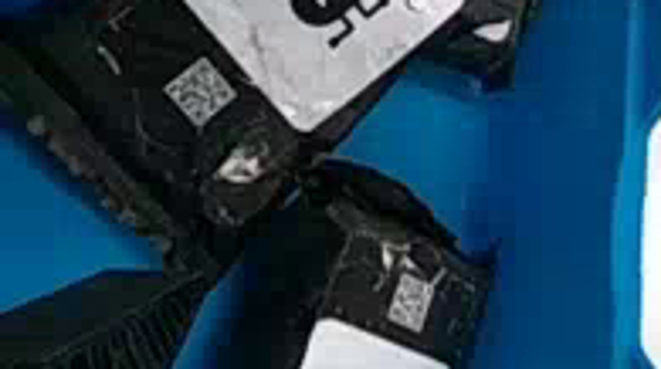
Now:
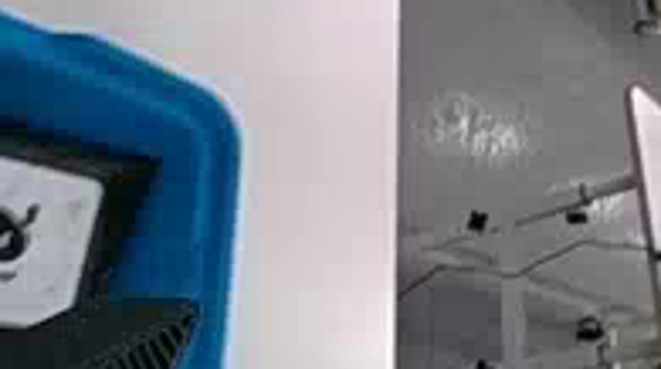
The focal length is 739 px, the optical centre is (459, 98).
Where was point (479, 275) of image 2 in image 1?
out of view
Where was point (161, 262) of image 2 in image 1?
out of view
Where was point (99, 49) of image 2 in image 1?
out of view
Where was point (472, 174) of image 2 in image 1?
out of view
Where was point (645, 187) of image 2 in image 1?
out of view
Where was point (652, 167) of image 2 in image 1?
out of view
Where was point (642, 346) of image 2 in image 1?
out of view
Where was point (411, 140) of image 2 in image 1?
out of view
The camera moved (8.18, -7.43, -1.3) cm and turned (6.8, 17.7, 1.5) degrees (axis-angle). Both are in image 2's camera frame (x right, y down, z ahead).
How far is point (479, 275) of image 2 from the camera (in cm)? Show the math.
Same point in image 1: out of view, so can't triangulate
Depth by eye ≈ 185.4 cm
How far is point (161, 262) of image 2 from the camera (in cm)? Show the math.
Same point in image 1: out of view, so can't triangulate
Depth by eye ≈ 29.4 cm
